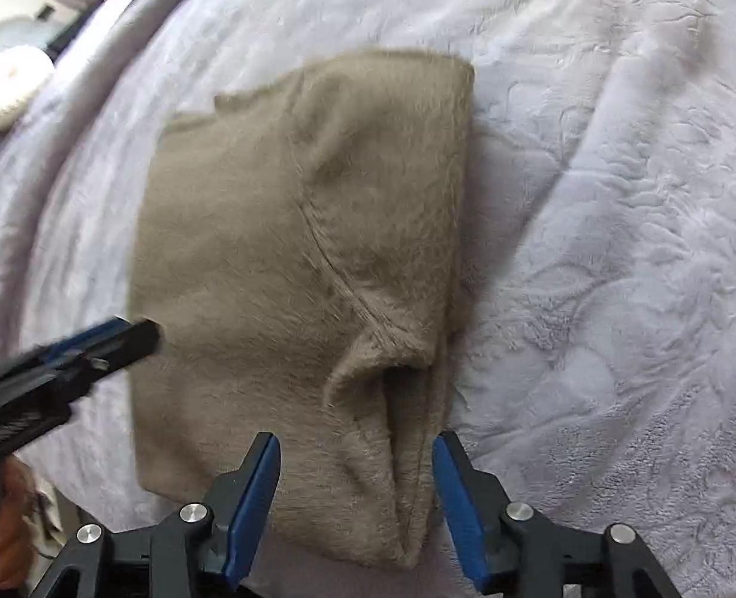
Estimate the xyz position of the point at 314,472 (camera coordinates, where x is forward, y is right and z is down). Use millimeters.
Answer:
(128, -20, 66)

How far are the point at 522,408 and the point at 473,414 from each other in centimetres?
1.9

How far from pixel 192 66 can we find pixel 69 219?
251 millimetres

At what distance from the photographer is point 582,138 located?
0.136m

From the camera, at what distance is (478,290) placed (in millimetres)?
142

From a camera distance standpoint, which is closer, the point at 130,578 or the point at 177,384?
the point at 130,578

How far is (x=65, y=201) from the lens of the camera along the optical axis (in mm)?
368

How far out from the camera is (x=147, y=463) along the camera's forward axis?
167 mm

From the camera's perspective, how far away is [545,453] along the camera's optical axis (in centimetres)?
11.4

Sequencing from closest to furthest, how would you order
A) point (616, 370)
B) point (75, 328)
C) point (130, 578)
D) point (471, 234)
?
point (130, 578)
point (616, 370)
point (471, 234)
point (75, 328)

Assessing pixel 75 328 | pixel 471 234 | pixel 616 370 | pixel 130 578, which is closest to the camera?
pixel 130 578

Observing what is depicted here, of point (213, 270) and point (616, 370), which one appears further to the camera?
point (213, 270)

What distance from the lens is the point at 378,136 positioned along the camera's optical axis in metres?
0.139

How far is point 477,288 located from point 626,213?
2.90 inches

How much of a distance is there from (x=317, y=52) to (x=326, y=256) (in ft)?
0.573

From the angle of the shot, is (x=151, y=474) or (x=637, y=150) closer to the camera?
(x=637, y=150)

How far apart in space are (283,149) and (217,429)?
0.430 ft

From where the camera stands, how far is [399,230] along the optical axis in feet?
0.426

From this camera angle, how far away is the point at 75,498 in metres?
0.284

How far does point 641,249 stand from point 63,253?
542 mm

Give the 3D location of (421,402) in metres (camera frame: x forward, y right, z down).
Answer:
(0.129, 0.020, 0.037)

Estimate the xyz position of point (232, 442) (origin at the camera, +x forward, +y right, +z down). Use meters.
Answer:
(0.143, -0.059, 0.061)

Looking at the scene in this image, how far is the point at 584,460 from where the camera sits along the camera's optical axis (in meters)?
0.107
